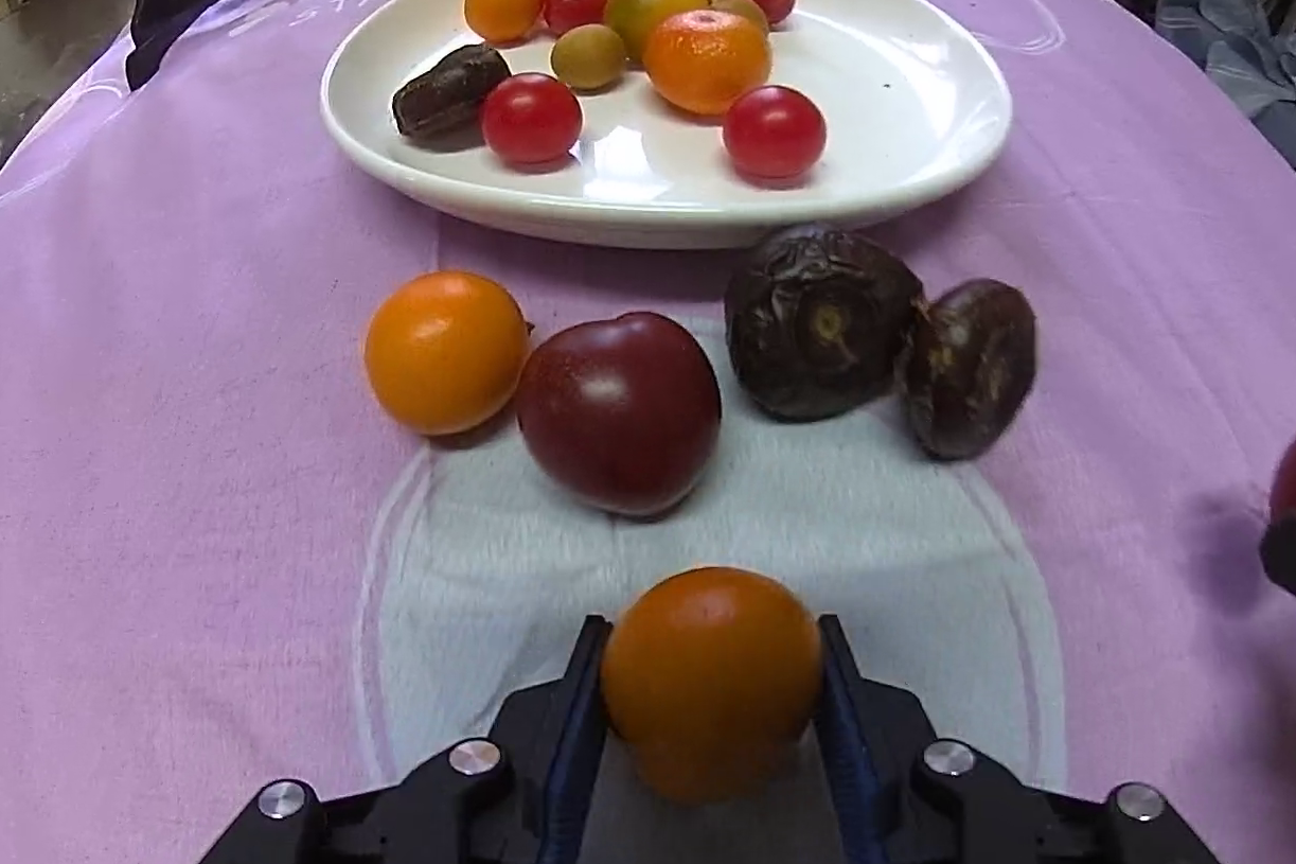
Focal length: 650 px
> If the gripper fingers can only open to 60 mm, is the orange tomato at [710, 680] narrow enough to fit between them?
yes
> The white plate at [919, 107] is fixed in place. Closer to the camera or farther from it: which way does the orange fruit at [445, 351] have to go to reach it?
farther
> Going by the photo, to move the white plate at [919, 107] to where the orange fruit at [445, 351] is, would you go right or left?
left
